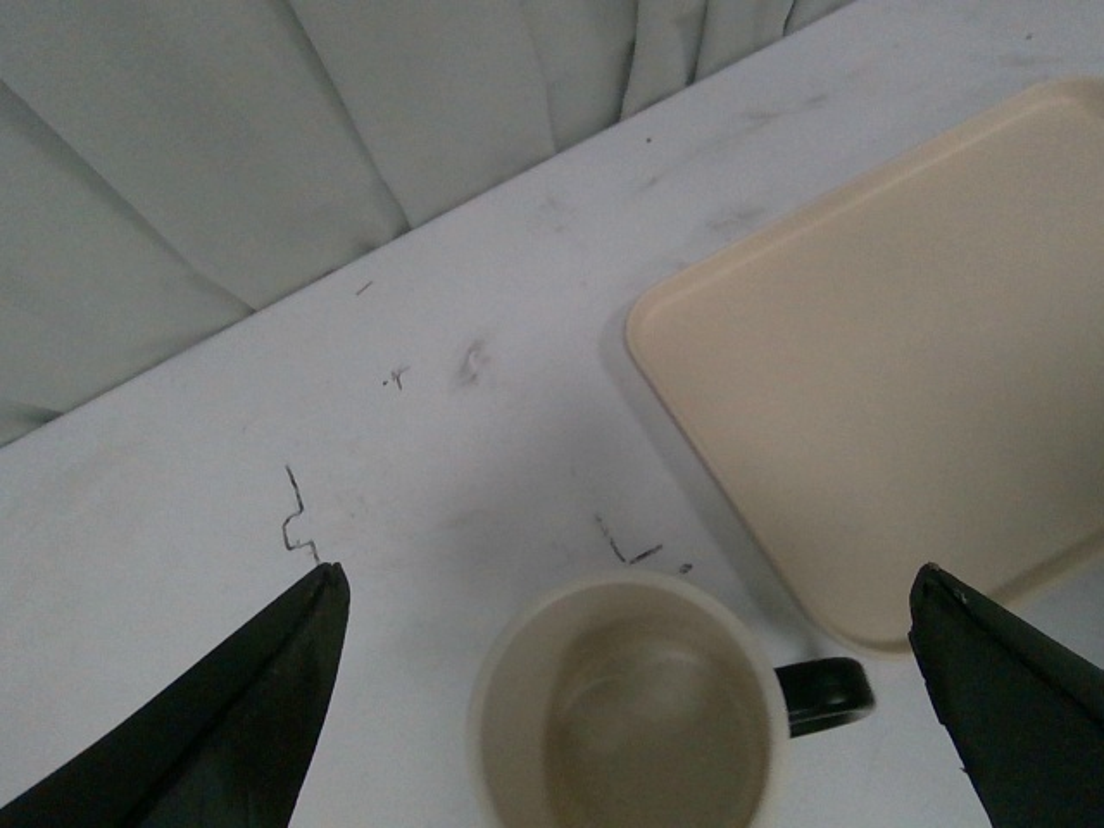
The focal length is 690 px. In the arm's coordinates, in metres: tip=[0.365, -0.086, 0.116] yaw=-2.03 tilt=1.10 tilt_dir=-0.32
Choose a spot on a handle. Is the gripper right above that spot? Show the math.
Handle: at (827, 690)
Where the gripper would land: (693, 748)
Error right in the image ≈ 0.044 m
Error up in the image ≈ 0.006 m
Image right, in the arm's axes = (cos(yaw), sin(yaw)) = (cos(-2.03), sin(-2.03)) = (-0.443, -0.896)
Image up, in the arm's axes = (-sin(yaw), cos(yaw)) = (0.896, -0.443)
Move = error right × image right + error up × image up = 0.044 × (-0.443, -0.896) + 0.006 × (0.896, -0.443) = (-0.014, -0.042) m
New position = tip + move = (0.365, -0.086) + (-0.014, -0.042) = (0.351, -0.128) m
Distance to move = √((-0.014)² + (-0.042)²) = 0.044 m
Lined up (within 0.02 m)? 0.044 ≥ 0.02, so no
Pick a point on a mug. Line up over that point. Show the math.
Mug: at (632, 725)
Where the gripper would land: (693, 748)
Error right in the image ≈ -0.025 m
Error up in the image ≈ 0.009 m
Image right, in the arm's axes = (cos(yaw), sin(yaw)) = (cos(-2.03), sin(-2.03)) = (-0.443, -0.896)
Image up, in the arm's axes = (-sin(yaw), cos(yaw)) = (0.896, -0.443)
Move = error right × image right + error up × image up = -0.025 × (-0.443, -0.896) + 0.009 × (0.896, -0.443) = (0.019, 0.018) m
New position = tip + move = (0.365, -0.086) + (0.019, 0.018) = (0.384, -0.068) m
Distance to move = √(0.019² + 0.018²) = 0.026 m
Lined up already (within 0.02 m)? 0.026 ≥ 0.02, so no
